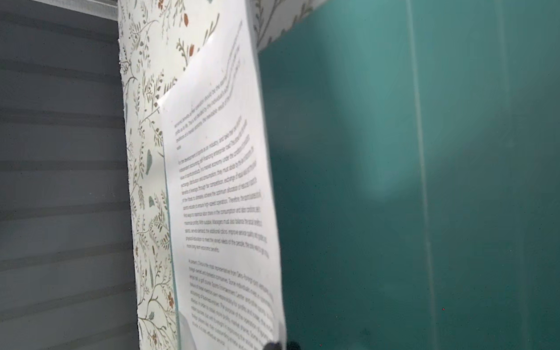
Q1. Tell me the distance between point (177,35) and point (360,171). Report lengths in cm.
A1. 19.9 centimeters or so.

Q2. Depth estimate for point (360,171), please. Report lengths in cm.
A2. Approximately 9.8 centimeters.

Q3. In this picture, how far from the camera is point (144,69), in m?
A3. 0.318 meters from the camera.

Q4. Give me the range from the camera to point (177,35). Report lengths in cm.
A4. It's roughly 23.5 centimeters from the lens.

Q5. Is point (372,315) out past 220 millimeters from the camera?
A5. no

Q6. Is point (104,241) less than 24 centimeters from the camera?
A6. no

